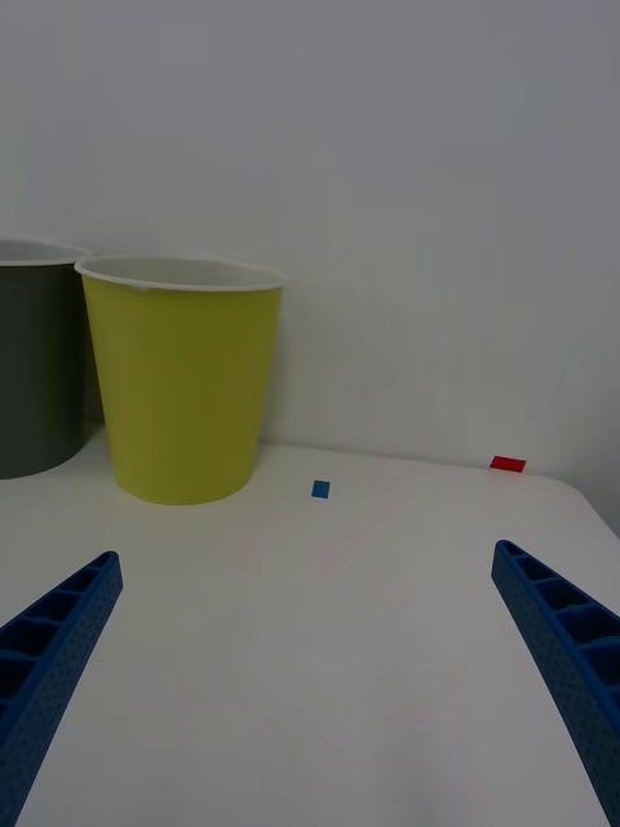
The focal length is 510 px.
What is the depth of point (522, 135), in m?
0.49
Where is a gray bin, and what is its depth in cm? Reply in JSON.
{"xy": [34, 361], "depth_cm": 51.3}
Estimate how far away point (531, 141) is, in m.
0.49
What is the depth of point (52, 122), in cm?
56.8
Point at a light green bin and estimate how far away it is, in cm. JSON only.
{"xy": [181, 380], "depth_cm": 46.5}
